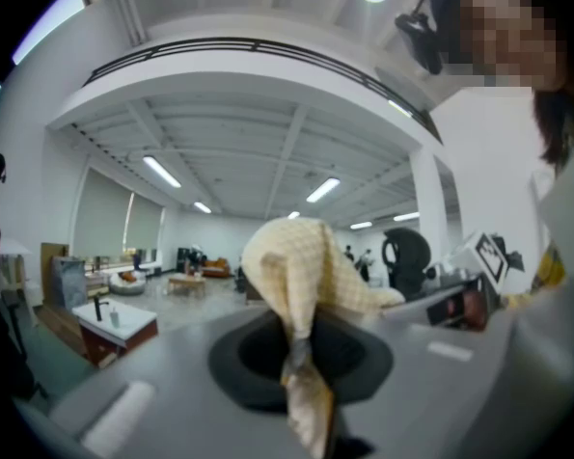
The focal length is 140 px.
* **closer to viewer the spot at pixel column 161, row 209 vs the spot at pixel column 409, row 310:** The spot at pixel column 409, row 310.
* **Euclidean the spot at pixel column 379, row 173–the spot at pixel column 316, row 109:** 1.79 meters.
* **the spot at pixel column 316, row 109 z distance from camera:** 1.33 meters.
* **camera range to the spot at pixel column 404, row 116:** 1.16 meters.
